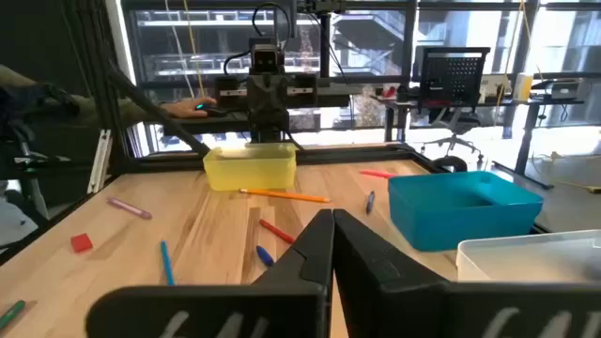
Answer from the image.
the translucent yellow plastic bin at (257, 167) size along longest axis: 17.7cm
depth reading for the blue pencil at (163, 243): 42.8cm
estimated depth of the translucent yellow plastic bin at (257, 167): 60.2cm
